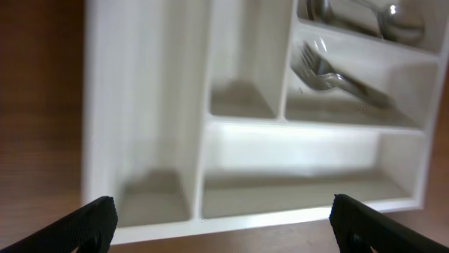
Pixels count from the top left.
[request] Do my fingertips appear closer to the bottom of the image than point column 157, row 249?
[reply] No.
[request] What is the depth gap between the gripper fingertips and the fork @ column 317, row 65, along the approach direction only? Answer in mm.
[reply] I'd say 222 mm.
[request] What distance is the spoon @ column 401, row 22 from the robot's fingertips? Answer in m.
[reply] 0.388 m, roughly.
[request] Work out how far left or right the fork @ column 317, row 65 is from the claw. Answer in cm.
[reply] 11.7 cm right or so.
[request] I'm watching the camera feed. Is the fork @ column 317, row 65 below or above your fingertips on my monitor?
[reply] The fork @ column 317, row 65 appears above the fingertips in the picture.
